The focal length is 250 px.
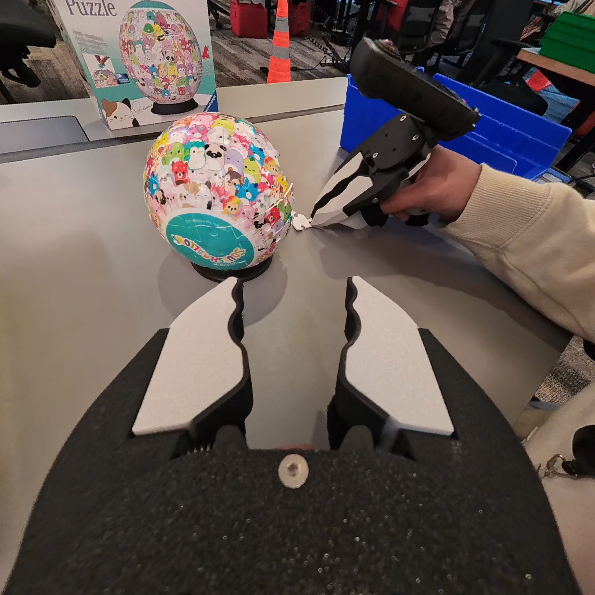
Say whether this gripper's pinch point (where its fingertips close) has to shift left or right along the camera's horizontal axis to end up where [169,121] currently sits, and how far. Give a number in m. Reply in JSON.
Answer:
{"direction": "left", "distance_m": 0.225}

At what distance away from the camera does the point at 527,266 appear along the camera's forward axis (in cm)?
27.0

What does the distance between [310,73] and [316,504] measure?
3.727 metres

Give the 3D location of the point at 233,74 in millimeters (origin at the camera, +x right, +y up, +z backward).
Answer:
(-629, 2199, -2465)

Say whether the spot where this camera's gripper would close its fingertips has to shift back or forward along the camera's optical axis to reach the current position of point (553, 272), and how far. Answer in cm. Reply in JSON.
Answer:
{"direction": "forward", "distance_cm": 11.5}

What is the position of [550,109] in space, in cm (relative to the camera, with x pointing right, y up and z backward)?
(297.2, 220.8, -293.2)

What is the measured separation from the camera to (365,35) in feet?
8.225

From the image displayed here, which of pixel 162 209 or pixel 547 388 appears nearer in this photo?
pixel 162 209

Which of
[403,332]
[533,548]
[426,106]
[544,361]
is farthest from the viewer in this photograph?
[544,361]

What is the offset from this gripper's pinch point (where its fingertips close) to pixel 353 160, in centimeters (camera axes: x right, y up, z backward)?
(6.7, 15.3, -15.3)

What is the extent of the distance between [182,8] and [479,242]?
51.3cm

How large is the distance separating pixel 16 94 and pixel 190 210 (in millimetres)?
2619

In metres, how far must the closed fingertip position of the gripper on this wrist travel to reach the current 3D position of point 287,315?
0.110

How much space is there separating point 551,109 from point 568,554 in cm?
464.2

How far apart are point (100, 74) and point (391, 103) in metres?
0.408

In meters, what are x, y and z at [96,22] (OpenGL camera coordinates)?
(-0.254, 0.348, -0.316)

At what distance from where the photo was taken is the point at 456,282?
1.003ft

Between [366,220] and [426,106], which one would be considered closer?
[426,106]

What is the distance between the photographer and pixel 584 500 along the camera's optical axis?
0.164 meters

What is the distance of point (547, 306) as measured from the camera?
0.278 meters

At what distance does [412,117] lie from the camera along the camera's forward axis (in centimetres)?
24.3

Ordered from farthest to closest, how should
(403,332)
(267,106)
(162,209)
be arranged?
(267,106) > (162,209) > (403,332)

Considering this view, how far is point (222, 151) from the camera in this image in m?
0.169

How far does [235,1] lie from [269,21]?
714mm

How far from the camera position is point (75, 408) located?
0.597 feet

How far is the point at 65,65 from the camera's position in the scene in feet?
6.717

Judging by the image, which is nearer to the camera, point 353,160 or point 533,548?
point 533,548
